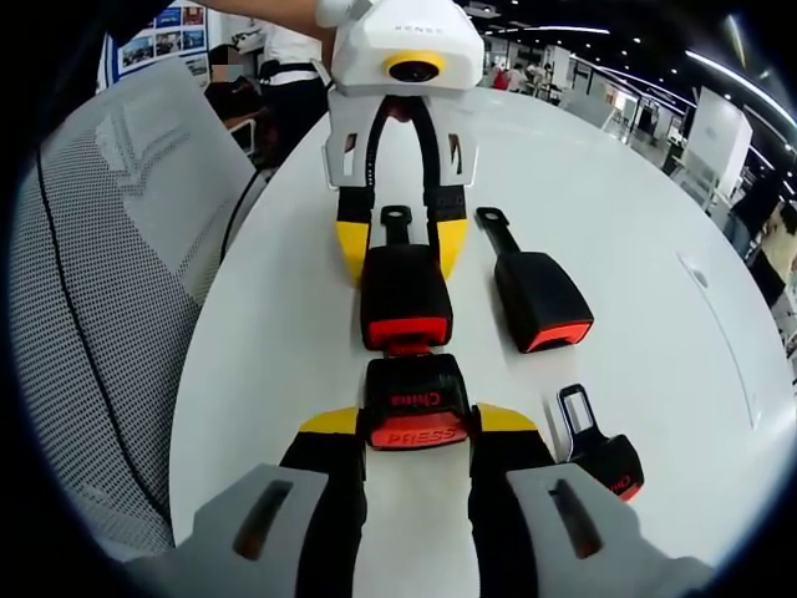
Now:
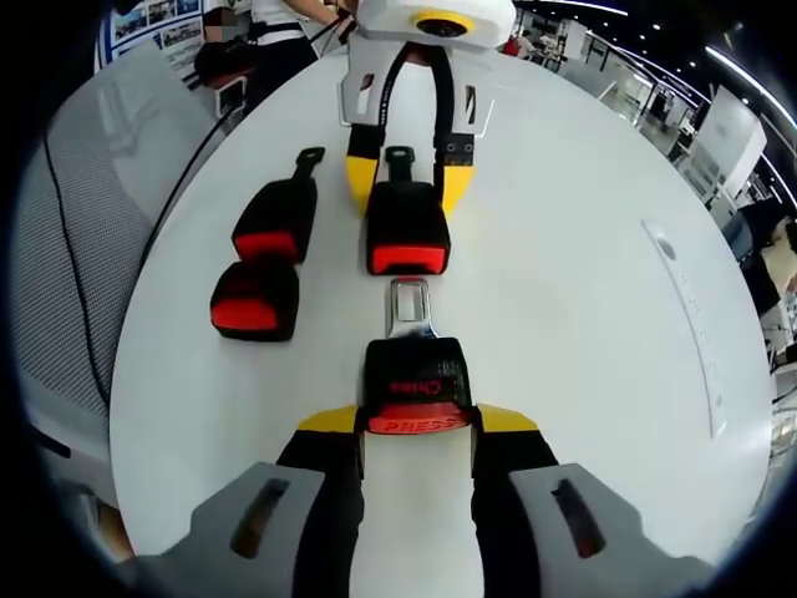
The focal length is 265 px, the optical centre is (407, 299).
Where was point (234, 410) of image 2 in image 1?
[402, 519]
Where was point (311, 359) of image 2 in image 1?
hidden
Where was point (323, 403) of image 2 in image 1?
hidden
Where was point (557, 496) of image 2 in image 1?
on the gripper
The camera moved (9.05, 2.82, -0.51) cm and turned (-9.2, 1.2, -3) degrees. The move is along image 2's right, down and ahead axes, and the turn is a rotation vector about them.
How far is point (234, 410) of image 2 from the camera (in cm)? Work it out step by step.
Match in image 1: (402, 519)
Lens distortion: too large to triangulate
Depth: about 12.0 cm
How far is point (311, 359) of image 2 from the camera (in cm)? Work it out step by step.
Match in image 1: hidden, so can't triangulate
Depth: about 14.1 cm
